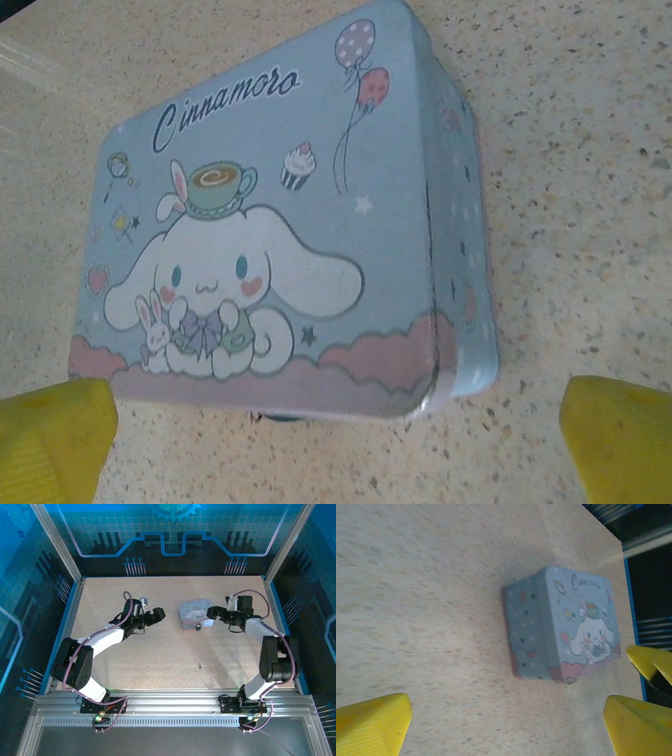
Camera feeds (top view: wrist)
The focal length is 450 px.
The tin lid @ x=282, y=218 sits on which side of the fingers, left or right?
Left.
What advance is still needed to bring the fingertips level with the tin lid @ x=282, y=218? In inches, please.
2.6 inches.
